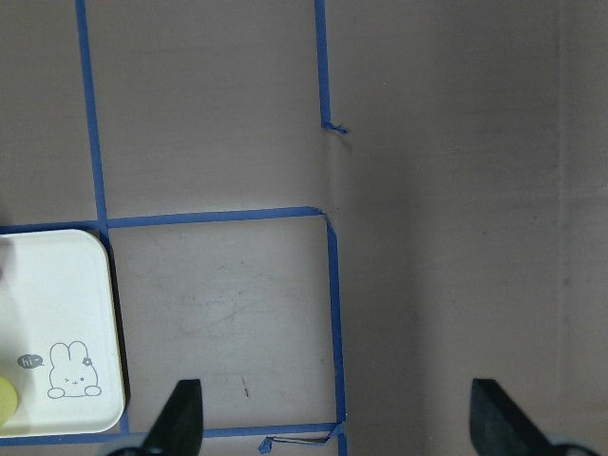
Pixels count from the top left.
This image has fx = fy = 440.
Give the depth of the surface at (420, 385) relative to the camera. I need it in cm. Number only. 47.9
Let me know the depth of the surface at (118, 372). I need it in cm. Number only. 47.4
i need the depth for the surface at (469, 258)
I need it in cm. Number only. 46.4
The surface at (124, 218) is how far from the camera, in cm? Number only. 46.4
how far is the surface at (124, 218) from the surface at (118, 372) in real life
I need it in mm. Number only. 167
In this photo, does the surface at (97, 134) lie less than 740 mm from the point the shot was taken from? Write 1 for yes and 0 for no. 1
